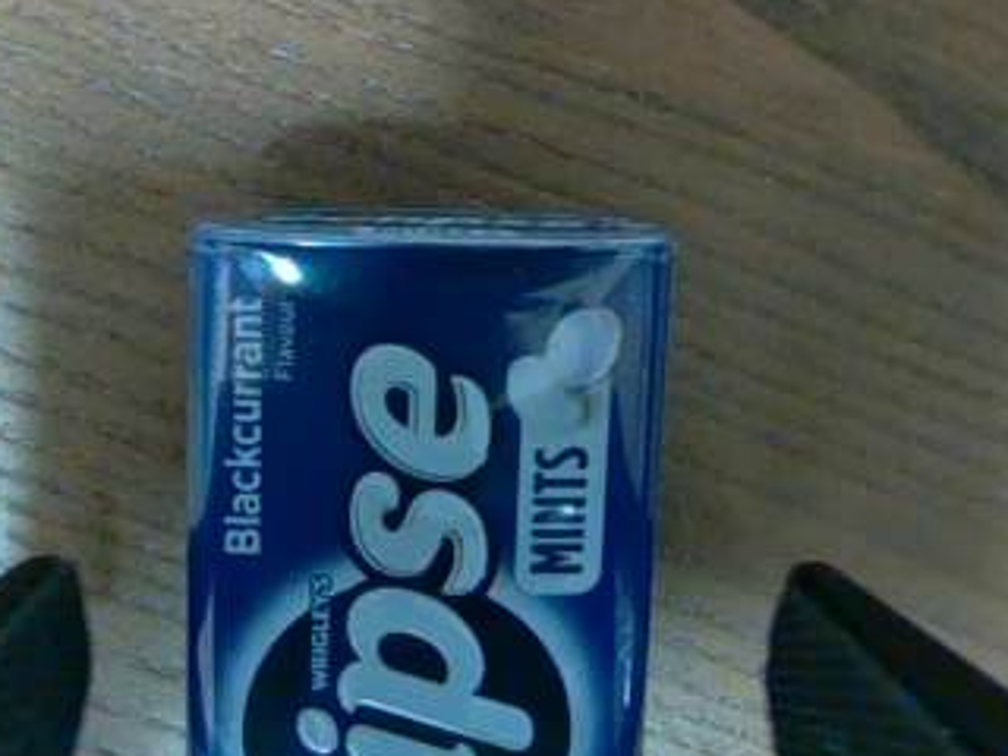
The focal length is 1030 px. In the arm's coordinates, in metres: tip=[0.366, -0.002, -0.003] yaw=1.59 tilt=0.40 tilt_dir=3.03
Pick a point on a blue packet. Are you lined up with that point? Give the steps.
Blue packet: at (423, 348)
Spot straight below the gripper: (410, 617)
Error right in the picture ≈ 0.000 m
Error up in the picture ≈ 0.029 m
Picture right, in the arm's axes = (cos(yaw), sin(yaw)) = (cos(1.59), sin(1.59)) = (-0.019, 1.000)
Picture up, in the arm's axes = (-sin(yaw), cos(yaw)) = (-1.000, -0.019)
Move = error right × picture right + error up × picture up = 0.000 × (-0.019, 1.000) + 0.029 × (-1.000, -0.019) = (-0.029, -0.001) m
New position = tip + move = (0.366, -0.002) + (-0.029, -0.001) = (0.337, -0.003) m
Length of the move = √((-0.029)² + (-0.001)²) = 0.029 m
Lined up (within 0.02 m)? 0.029 ≥ 0.02, so no
